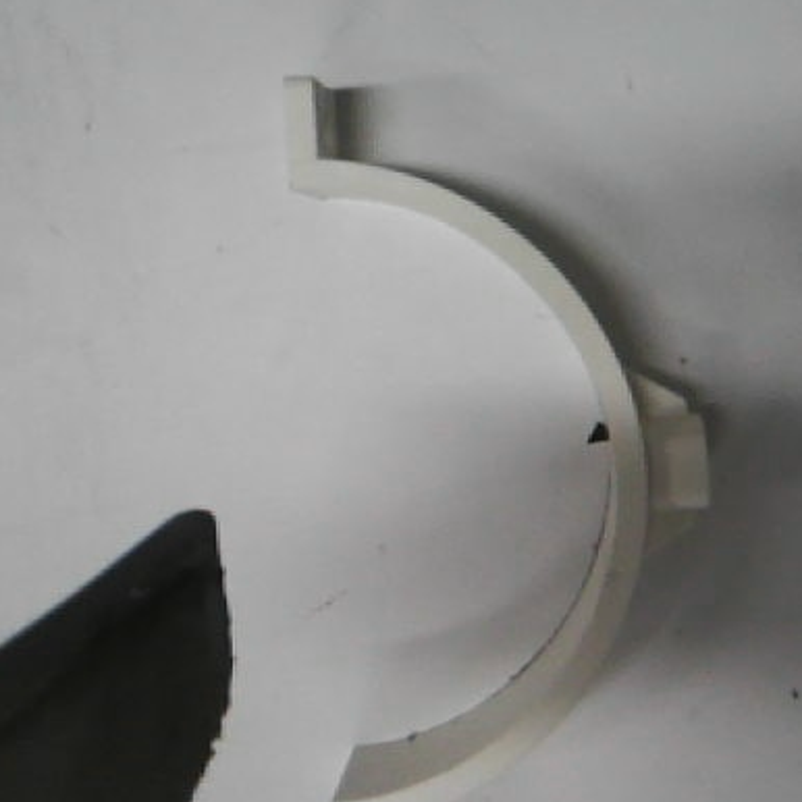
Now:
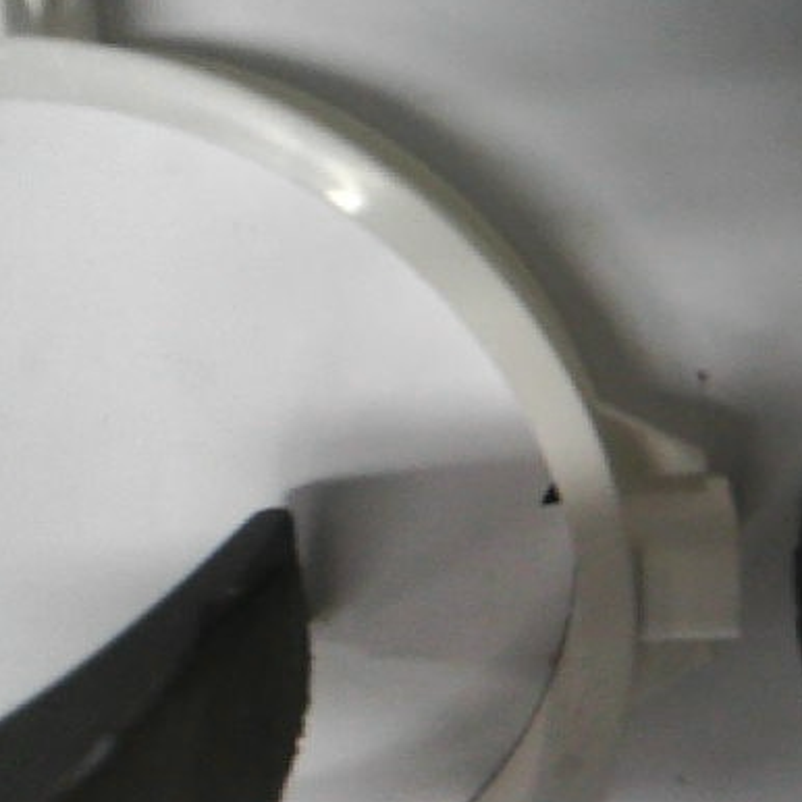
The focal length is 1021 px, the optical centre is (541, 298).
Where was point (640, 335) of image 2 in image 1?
[646, 336]
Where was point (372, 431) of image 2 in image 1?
[485, 397]
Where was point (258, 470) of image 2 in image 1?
[415, 422]
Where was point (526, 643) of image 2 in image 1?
[578, 535]
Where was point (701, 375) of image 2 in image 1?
[682, 359]
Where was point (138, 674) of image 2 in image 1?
on the gripper
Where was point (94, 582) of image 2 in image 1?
[310, 496]
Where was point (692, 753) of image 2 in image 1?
[685, 612]
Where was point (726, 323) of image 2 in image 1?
[696, 328]
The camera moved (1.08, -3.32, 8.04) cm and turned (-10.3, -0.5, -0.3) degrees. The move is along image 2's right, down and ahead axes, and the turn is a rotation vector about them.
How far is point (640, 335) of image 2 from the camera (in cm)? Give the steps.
In image 1: (646, 336)
Lens distortion: small
Corrected for the turn = (646, 336) rotated by (10.3, 0.5, 0.3) degrees = (656, 152)
Parallax in y = 152 - 335 = -183 px
Pixels from centre = 152 - 298 = -146 px
Depth = (focal length * move down - pixels from centre * move ahead) / parallax = (1021 * (-3.32) - (-146) * 8.04) / (-183) = (-3389.72 - (-1173.84)) / (-183) = -2215.88 / (-183) = 12.1 cm
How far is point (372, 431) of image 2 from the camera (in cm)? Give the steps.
In image 1: (485, 397)
Lens distortion: small
Corrected for the turn = (485, 397) rotated by (10.3, 0.5, 0.3) degrees = (494, 213)
Parallax in y = 213 - 431 = -218 px
Pixels from centre = 213 - 298 = -85 px
Depth = (focal length * move down - pixels from centre * move ahead) / parallax = (1021 * (-3.32) - (-85) * 8.04) / (-218) = (-3389.72 - (-683.4)) / (-218) = -2706.32 / (-218) = 12.4 cm
